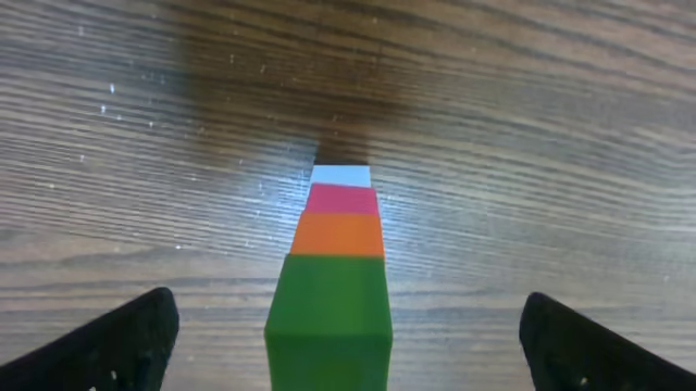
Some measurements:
Compared with the fingertips, the green cube at pixel x=330, y=316 sits off to the side by 0.3 centimetres to the left.
